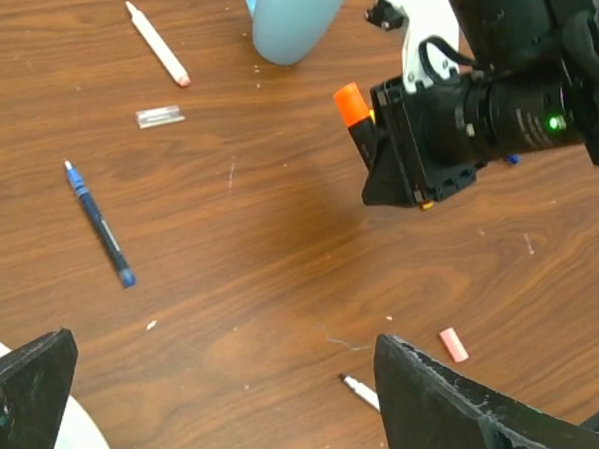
Suppose I flip the picture like a mirror. Where does the dark blue pen at pixel column 76, row 180 land relative to the pink cap at pixel column 449, row 337: right or left?
A: right B: left
Answer: A
Which object has less sideways clearance from the picture's left border, the white pen at pixel column 155, row 41 or the pink cap at pixel column 449, row 337?
A: the pink cap B: the white pen
Answer: B
To reach the dark blue pen at pixel column 76, row 180 from the image centre, should the gripper move towards or away from the image's right edge?
A: towards B: away from
Answer: B
